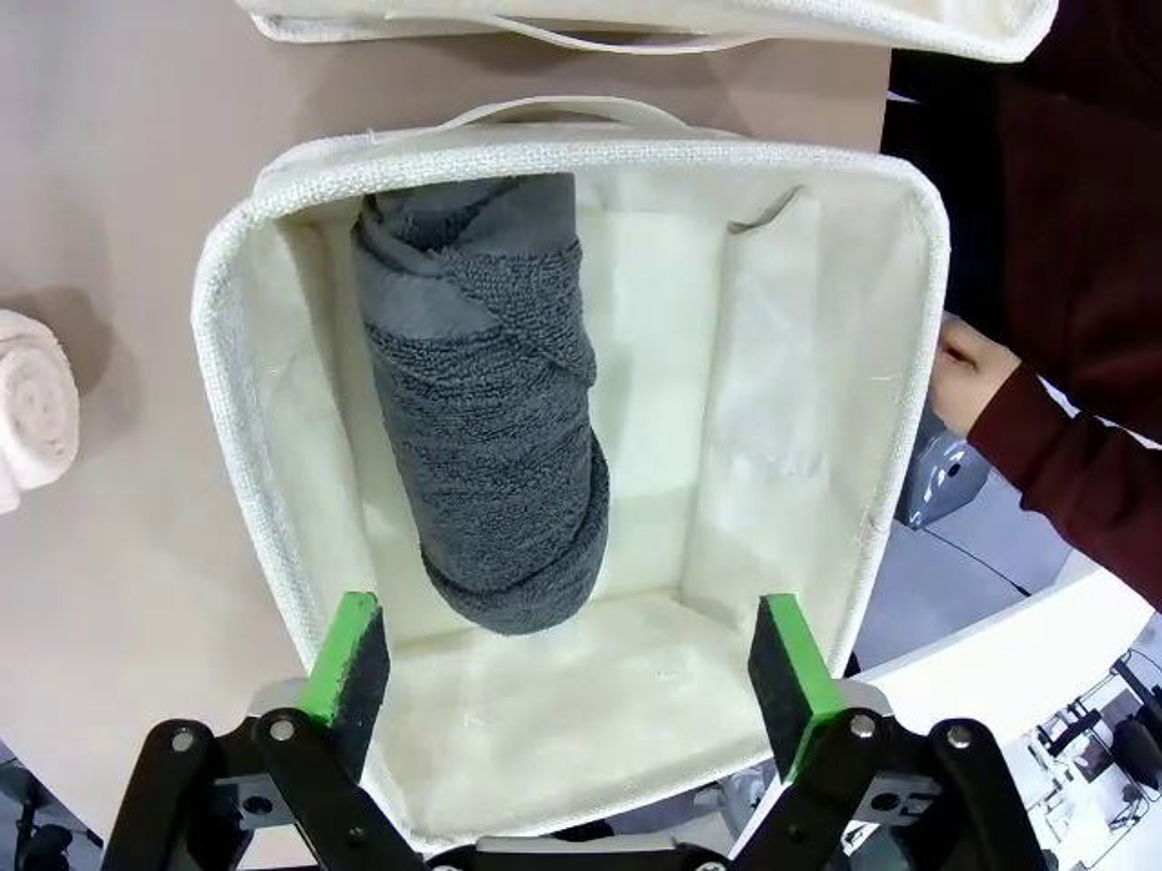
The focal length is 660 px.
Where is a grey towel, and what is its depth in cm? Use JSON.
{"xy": [469, 264], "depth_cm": 16.6}
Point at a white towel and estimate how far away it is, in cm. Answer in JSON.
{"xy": [39, 389], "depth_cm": 18.6}
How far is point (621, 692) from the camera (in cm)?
32.8
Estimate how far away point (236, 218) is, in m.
0.123
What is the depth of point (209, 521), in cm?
28.0
